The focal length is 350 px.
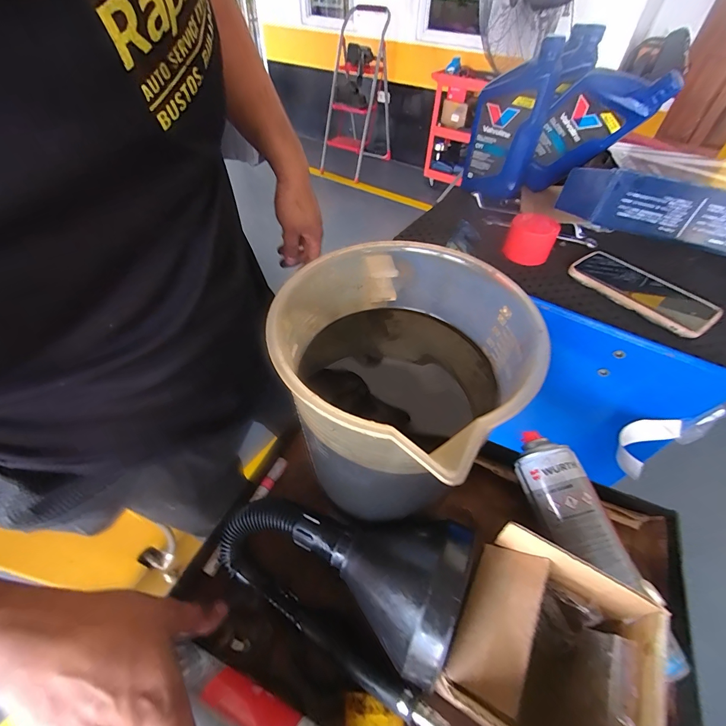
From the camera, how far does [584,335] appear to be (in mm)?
455

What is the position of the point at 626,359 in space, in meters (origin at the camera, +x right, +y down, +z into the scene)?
(0.318, -0.004, 0.428)

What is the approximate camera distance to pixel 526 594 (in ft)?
0.878

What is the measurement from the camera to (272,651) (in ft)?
1.125

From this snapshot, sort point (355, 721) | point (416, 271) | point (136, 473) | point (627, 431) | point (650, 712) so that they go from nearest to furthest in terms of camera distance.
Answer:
point (650, 712), point (355, 721), point (136, 473), point (627, 431), point (416, 271)

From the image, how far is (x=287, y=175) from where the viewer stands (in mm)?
454

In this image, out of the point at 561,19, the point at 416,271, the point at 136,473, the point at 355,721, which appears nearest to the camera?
the point at 355,721

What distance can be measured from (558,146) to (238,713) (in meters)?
0.799

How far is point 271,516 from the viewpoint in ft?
1.180

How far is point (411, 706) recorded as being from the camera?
0.854 feet

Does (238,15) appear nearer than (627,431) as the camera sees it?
Yes

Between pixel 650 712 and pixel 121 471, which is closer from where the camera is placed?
pixel 650 712

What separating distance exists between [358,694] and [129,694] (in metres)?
0.169

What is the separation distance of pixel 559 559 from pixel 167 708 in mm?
286

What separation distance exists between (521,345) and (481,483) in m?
0.250

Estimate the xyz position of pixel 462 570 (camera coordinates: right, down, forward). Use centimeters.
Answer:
(8.0, 16.7, 28.4)

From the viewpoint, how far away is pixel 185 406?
0.383 m

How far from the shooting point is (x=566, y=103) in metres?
0.574

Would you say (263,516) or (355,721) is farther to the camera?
(263,516)

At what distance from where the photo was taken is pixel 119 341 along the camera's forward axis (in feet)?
0.811

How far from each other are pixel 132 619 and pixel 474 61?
2.951 meters

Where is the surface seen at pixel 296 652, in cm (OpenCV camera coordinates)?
(-6.5, 28.3, 34.6)

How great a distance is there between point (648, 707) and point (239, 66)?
2.055 ft
